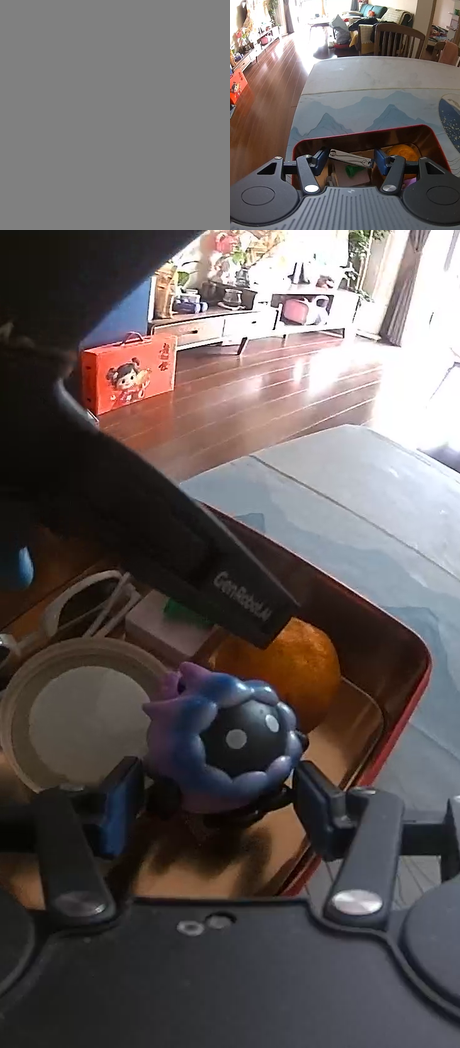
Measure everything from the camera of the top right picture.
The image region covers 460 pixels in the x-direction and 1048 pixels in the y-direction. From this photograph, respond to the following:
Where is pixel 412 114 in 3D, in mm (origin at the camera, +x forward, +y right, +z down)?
(255, 143, -1)

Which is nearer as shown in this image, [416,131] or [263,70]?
[416,131]

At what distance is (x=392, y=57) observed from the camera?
43.0 cm

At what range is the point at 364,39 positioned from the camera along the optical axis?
62.24 inches

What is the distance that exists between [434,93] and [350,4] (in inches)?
184.98

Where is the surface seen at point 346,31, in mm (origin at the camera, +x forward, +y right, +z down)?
(1939, 2, -1416)

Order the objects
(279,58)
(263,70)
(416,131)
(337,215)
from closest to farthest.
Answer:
(337,215)
(416,131)
(263,70)
(279,58)

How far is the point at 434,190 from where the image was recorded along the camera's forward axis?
0.047 m

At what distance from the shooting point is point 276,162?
8.7 centimetres

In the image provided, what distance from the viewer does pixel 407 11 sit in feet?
4.806

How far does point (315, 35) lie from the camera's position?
2837mm

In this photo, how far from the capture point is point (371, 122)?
24.5cm

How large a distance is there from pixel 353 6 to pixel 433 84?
15.165 ft

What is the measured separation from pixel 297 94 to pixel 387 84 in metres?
1.341

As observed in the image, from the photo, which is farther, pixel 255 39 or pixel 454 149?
pixel 255 39

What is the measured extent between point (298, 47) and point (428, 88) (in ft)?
9.570

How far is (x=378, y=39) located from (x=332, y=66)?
2.623 feet

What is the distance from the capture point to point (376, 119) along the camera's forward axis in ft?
0.817

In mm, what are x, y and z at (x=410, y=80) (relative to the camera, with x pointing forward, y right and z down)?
(337, 188, -100)

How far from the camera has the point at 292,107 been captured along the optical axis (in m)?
1.327

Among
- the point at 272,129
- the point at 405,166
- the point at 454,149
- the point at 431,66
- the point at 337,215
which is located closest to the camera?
the point at 337,215

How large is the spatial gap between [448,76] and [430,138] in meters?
0.391

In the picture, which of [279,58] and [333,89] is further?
[279,58]
